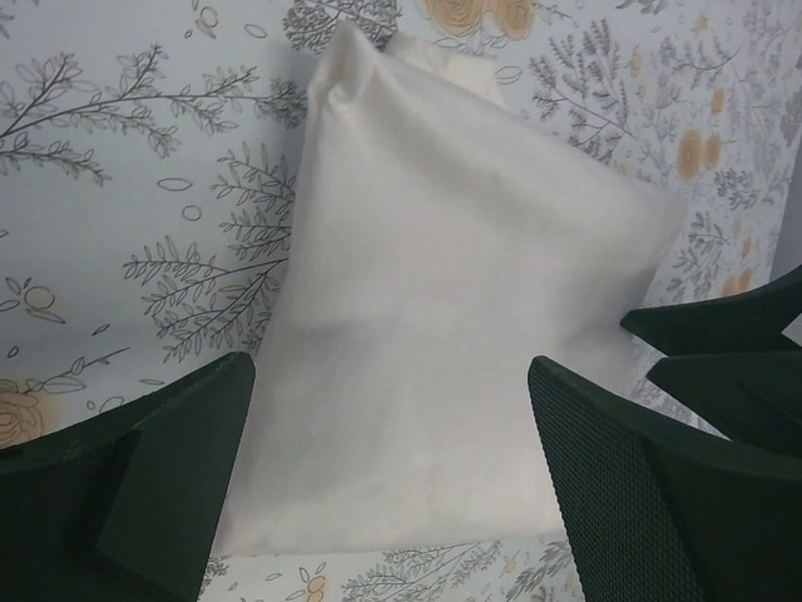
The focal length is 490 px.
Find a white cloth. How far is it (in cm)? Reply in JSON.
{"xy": [466, 247], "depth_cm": 22.6}
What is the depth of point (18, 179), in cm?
14.6
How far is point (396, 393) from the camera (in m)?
0.212
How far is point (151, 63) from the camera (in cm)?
15.9
